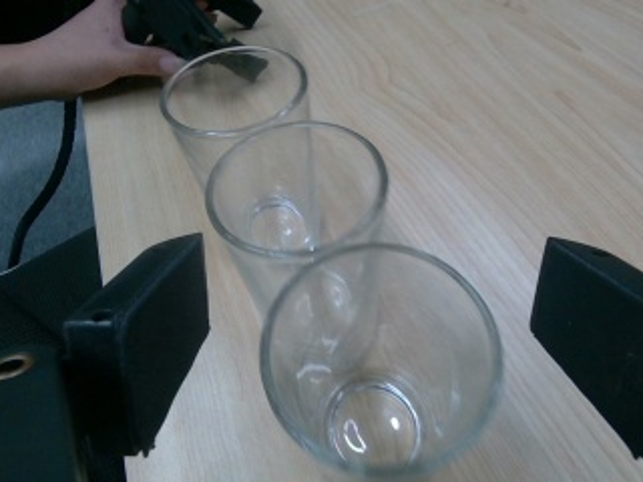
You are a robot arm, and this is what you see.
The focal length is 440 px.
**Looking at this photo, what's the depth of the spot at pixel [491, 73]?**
about 35.4 cm

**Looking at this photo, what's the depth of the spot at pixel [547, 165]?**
about 29.0 cm

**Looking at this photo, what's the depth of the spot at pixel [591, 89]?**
about 33.1 cm

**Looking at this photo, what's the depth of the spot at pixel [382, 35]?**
about 40.2 cm

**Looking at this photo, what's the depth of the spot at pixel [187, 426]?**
about 21.3 cm

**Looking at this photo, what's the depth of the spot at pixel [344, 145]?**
about 17.2 cm

